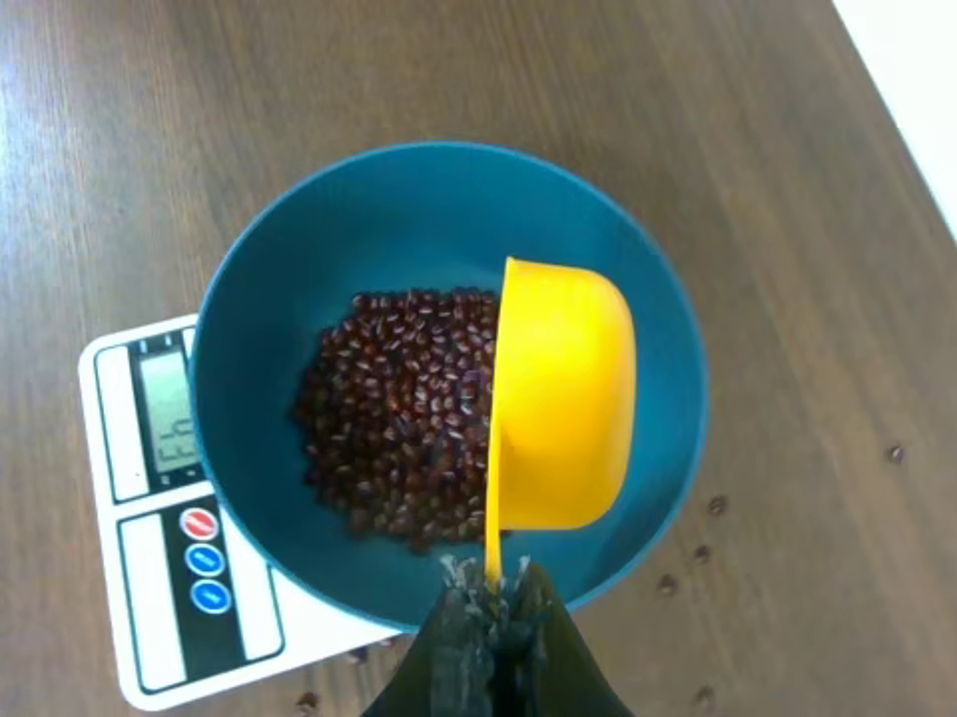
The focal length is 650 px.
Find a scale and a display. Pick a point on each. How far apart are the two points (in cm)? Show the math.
Scale: at (220, 624), depth: about 24.9 cm
Display: at (162, 367), depth: about 27.6 cm
Gap in the image plane: about 10.6 cm
Depth gap = 27.6 - 24.9 = 2.7 cm
Straight-line distance = sqrt(gap in the image plane^2 + depth gap^2) = sqrt(10.6^2 + 2.7^2) = 10.9 cm
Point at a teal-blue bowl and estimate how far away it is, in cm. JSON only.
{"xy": [415, 216], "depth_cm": 25.9}
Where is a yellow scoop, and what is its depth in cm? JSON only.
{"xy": [583, 381], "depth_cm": 12.8}
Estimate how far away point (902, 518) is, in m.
0.337
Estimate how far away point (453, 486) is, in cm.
25.8
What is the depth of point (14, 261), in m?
0.297
